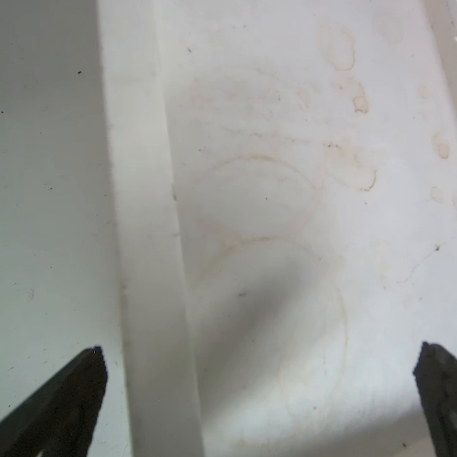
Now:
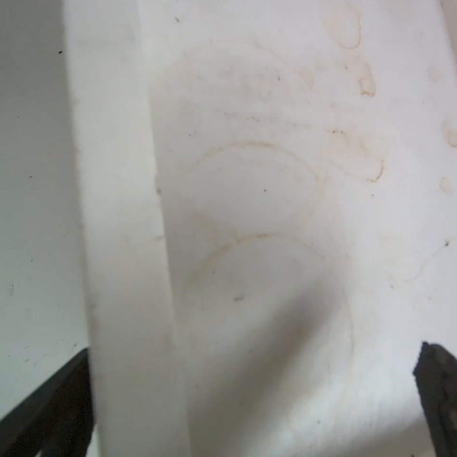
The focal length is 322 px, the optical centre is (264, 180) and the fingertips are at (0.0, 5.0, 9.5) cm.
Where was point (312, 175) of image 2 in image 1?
[309, 185]
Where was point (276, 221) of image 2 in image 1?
[276, 226]
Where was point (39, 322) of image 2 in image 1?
[56, 325]
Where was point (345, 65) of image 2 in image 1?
[340, 85]
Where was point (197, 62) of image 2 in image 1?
[206, 86]
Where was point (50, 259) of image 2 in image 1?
[67, 265]
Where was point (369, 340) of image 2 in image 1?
[362, 335]
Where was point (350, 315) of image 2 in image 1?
[344, 312]
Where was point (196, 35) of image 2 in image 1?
[206, 62]
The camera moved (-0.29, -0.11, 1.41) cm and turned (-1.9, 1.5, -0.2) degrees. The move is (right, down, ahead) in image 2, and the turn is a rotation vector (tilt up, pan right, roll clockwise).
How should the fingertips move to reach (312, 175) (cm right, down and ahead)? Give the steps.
Match in image 1: (309, 185)
Lens distortion: small
With the camera's turn undone = (309, 185) rotated by (1.9, -1.5, 0.2) degrees = (300, 174)
Disparity in x = 300 − 312 = -12 px
Pixels from centre = 300 − 264 = 36 px
Depth = (focal length × move right − pixels from centre × move ahead) / disparity = (322 × (-0.29) − 36 × 1.41) / (-12) = (-93.38 − 50.76) / (-12) = -144.14 / (-12) = 12.0 cm
Right of the camera = (x − centre x) × depth / focal length = (312 − 264) × 12.0 / 322 = 1.8 cm
Down from the camera = (y − centre y) × depth / focal length = (175 − 180) × 12.0 / 322 = -0.2 cm
Offset = (right, down, depth) − fingertips = (1.8, -0.2, 12.0) − (0.0, 5.0, 9.5) = (1.8, -5.2, 2.5) cm
Between the fingers? no
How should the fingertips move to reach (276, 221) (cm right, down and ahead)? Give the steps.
Match in image 1: (276, 226)
Lens distortion: small
With the camera's turn undone = (276, 226) rotated by (1.9, -1.5, 0.2) degrees = (267, 215)
Disparity in x = 267 − 276 = -9 px, too small to triangulate
Estimated depth ≈ 11.2 cm
Right of the camera = (x − centre x) × depth / focal length = (276 − 264) × 11.2 / 322 = 0.4 cm
Down from the camera = (y − centre y) × depth / focal length = (221 − 180) × 11.2 / 322 = 1.4 cm
Offset = (right, down, depth) − fingertips = (0.4, 1.4, 11.2) − (0.0, 5.0, 9.5) = (0.4, -3.6, 1.7) cm
Between the fingers? no
